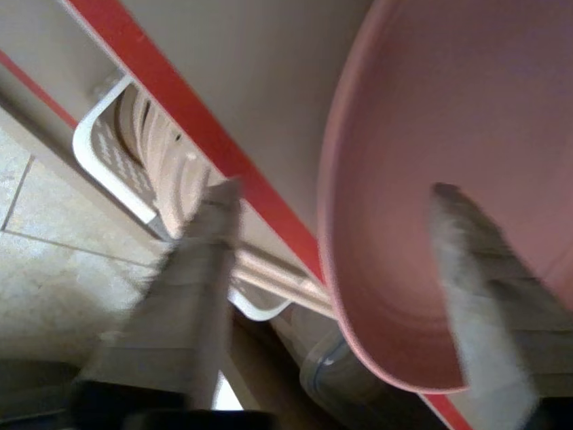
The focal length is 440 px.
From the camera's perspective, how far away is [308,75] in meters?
0.125

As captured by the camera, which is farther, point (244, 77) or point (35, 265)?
point (35, 265)

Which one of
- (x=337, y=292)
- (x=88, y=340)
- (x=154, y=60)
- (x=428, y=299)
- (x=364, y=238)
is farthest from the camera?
(x=88, y=340)

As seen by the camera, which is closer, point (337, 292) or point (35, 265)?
point (337, 292)

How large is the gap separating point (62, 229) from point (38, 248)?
0.125 feet

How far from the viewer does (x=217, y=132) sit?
12.3 cm

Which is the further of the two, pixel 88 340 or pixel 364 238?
pixel 88 340

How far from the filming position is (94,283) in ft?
2.061

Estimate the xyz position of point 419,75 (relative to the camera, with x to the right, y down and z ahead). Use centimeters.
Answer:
(4.3, -4.5, 14.1)

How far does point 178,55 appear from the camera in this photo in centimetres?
10.9

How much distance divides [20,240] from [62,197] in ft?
0.248

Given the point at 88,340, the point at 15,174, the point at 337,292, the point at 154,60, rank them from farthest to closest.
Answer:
the point at 88,340
the point at 15,174
the point at 337,292
the point at 154,60

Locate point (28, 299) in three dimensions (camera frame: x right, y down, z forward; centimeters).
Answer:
(-34.4, 11.3, 59.6)

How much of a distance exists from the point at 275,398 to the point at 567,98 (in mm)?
377

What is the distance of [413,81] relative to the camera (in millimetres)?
141

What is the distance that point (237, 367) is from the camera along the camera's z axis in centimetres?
43.9

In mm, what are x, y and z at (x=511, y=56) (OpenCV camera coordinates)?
(82, -58, 159)

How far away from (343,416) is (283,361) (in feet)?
0.328

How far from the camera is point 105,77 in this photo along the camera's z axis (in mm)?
480

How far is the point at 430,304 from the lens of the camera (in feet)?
0.609

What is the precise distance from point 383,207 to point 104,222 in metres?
0.529

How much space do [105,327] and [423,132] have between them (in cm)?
63.1

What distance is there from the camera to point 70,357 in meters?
0.653
